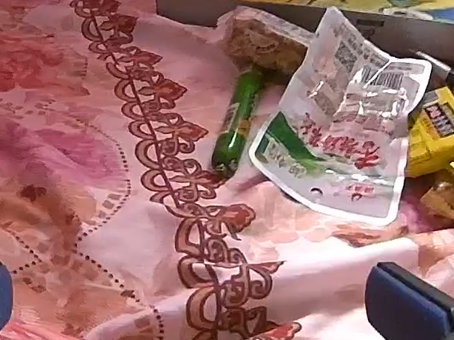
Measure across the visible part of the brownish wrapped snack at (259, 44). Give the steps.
Physical span ≈ 4.3 cm
Edges: (252, 66), (271, 15)
Span in pixels = sqrt((271 - 252)^2 + (66 - 15)^2) = 54 px
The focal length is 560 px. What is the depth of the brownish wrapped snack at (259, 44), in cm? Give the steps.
Distance = focal length * physical span / span in pixels = 560 * 4.3 / 54 = 44.6 cm
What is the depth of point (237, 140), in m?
0.347
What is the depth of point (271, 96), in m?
0.415
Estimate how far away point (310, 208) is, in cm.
31.2
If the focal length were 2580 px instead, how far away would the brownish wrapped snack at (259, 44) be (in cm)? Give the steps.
Distance = focal length * physical span / span in pixels = 2580 * 4.3 / 54 = 205.4 cm
